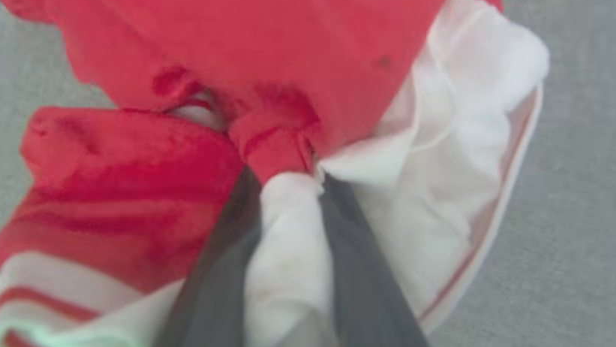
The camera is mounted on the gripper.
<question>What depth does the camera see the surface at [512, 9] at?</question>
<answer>0.160 metres or so.</answer>
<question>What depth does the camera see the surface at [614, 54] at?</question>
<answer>0.160 metres or so.</answer>
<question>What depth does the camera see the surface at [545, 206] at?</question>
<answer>0.160 metres or so.</answer>
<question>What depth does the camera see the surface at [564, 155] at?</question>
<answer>0.159 metres or so.</answer>
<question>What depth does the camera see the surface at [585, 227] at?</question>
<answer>0.160 metres or so.</answer>
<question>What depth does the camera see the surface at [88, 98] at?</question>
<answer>0.163 metres or so.</answer>
